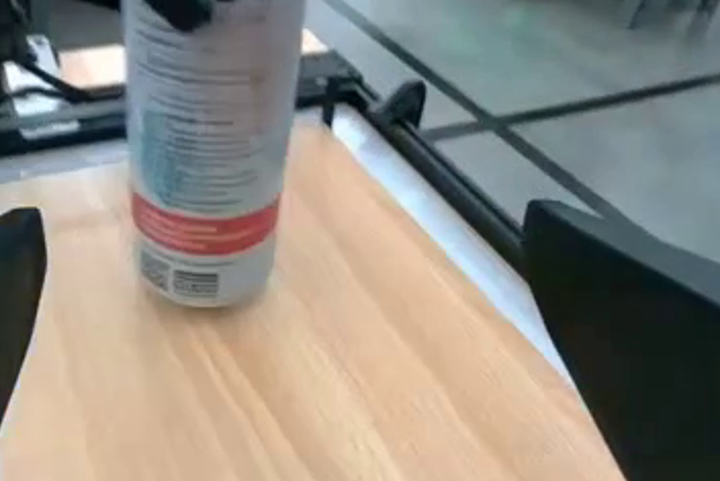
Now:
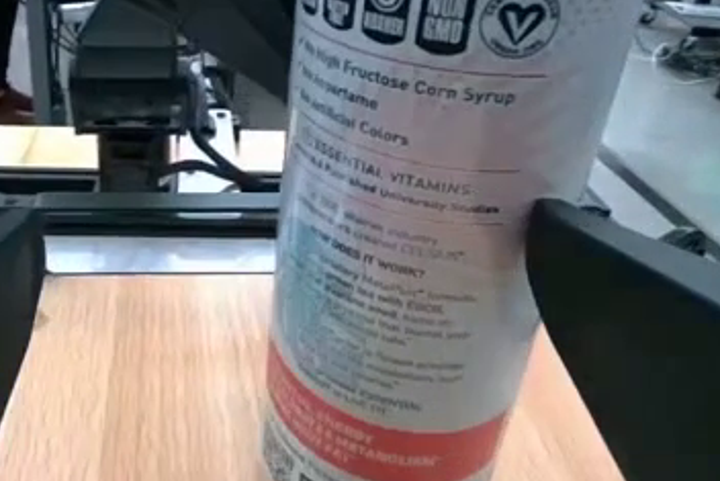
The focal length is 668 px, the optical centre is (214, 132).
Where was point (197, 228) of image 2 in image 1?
[40, 144]
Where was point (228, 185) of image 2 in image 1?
[60, 102]
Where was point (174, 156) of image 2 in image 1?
[11, 85]
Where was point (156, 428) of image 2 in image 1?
[73, 266]
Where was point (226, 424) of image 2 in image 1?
[118, 254]
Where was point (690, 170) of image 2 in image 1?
[434, 32]
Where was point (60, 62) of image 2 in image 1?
out of view
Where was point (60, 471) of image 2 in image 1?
hidden
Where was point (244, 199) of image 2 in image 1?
[76, 113]
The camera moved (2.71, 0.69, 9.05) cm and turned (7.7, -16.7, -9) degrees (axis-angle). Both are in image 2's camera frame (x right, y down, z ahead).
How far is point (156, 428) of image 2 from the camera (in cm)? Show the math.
Match in image 1: (73, 266)
Lens distortion: small
Without the rotation = (73, 266) rotated by (-7.7, 16.7, 9) degrees = (241, 349)
Disparity in x = 241 − 156 = 85 px
Pixels from centre = 241 − 214 = 27 px
Depth = (focal length × move right − pixels from centre × move ahead) / disparity = (668 × 2.71 − 27 × 9.05) / 85 = (1810.28 − 244.35) / 85 = 1565.93 / 85 = 18.4 cm
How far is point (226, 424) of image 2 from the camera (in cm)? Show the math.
Match in image 1: (118, 254)
Lens distortion: small
Without the rotation = (118, 254) rotated by (-7.7, 16.7, 9) degrees = (288, 348)
Disparity in y = 348 − 424 = -76 px
Pixels from centre = 348 − 132 = 216 px
Depth = (focal length × move down − pixels from centre × move ahead) / disparity = (668 × 0.69 − 216 × 9.05) / (-76) = (460.92 − 1954.8) / (-76) = -1493.88 / (-76) = 19.7 cm
